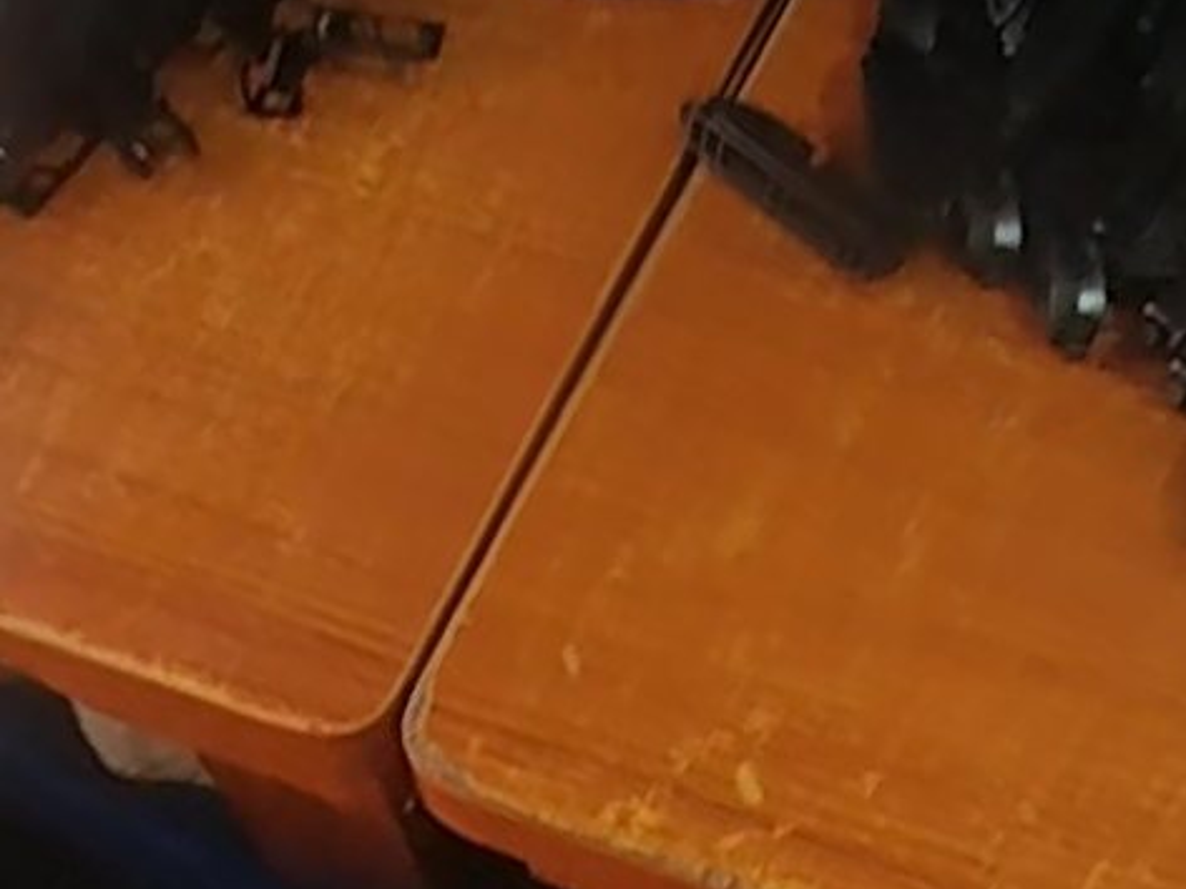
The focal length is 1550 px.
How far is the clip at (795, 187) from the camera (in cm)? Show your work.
Opposite edges: (689, 101), (902, 262)
Real span: about 7.8 cm
Span in pixels = sqrt((902 - 689)^2 + (262 - 101)^2) = 267 px
Depth = focal length * real span / span in pixels = 1550 * 7.8 / 267 = 45.3 cm
